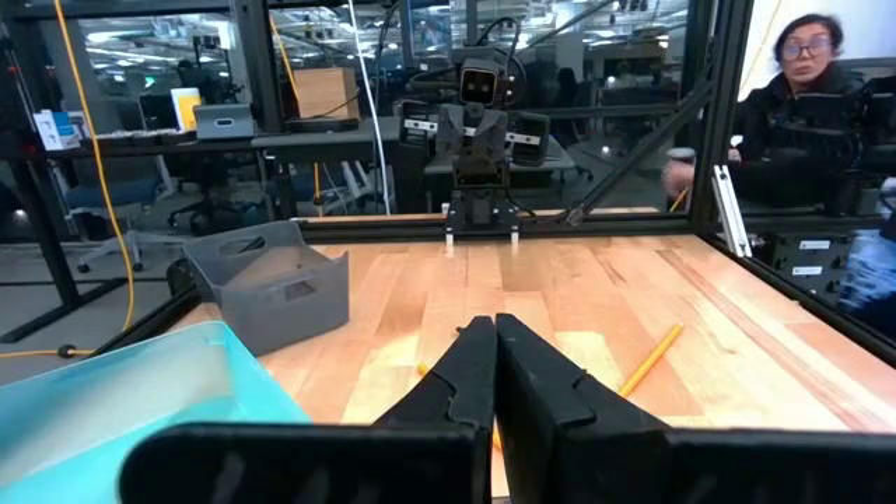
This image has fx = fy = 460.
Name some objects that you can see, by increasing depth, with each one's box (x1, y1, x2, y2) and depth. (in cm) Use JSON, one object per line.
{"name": "teal plastic bin", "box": [0, 322, 309, 504], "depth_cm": 33.6}
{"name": "gray plastic bin", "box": [183, 221, 349, 356], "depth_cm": 43.2}
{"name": "cardboard box", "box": [294, 67, 360, 119], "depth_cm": 129.3}
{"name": "gray plastic box", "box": [193, 104, 255, 140], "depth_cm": 189.3}
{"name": "office chair", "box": [53, 157, 186, 273], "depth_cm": 332.5}
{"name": "office chair", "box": [168, 153, 244, 235], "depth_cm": 362.2}

